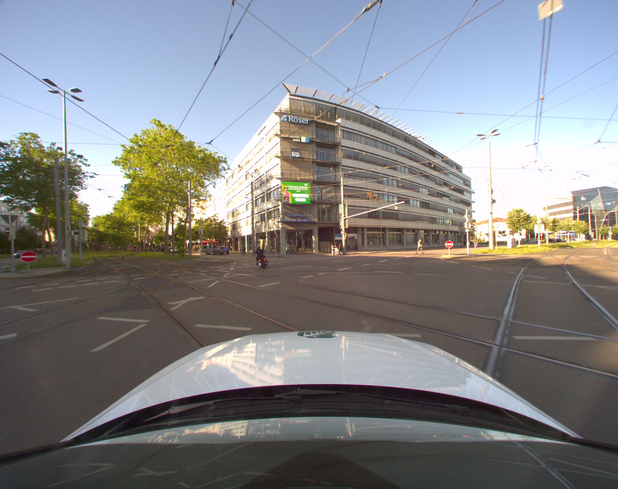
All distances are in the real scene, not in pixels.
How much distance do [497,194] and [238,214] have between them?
49056 millimetres

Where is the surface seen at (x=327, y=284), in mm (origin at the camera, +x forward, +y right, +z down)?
(8171, 502, 1454)

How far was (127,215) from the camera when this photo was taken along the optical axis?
51234 millimetres

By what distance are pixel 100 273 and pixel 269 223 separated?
27.1 m

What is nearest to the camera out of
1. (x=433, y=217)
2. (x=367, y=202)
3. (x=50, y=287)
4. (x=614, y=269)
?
(x=50, y=287)

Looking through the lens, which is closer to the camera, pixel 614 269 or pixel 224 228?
pixel 614 269

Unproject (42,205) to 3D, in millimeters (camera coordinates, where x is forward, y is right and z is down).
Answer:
(29787, -34885, -4742)

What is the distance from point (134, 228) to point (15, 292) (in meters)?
70.3

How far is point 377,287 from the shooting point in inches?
293

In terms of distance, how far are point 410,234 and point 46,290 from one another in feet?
171

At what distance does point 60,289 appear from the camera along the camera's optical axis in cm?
853

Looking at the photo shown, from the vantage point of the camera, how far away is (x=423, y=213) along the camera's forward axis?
52253 millimetres

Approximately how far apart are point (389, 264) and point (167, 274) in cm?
1322

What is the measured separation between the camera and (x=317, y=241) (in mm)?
37312

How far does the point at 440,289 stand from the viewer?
267 inches

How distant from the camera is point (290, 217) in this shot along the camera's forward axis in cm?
3602

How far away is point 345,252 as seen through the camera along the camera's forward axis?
3506 centimetres

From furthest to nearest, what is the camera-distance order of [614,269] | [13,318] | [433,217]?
[433,217] > [614,269] > [13,318]

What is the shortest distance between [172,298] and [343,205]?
30747 millimetres

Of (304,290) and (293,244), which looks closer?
(304,290)

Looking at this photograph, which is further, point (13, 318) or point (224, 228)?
point (224, 228)

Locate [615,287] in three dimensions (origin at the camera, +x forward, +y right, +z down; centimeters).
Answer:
(659, 860, 124)

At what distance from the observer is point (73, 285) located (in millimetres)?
9381
